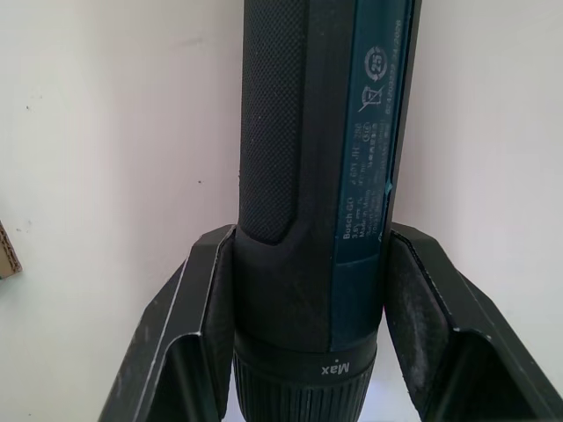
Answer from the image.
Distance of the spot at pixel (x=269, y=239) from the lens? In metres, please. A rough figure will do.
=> 0.07 m
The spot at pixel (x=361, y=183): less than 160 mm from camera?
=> yes
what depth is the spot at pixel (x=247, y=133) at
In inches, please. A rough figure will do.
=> 3 in
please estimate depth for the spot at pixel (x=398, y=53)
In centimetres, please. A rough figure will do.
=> 6 cm
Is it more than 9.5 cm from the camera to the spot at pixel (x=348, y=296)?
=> no
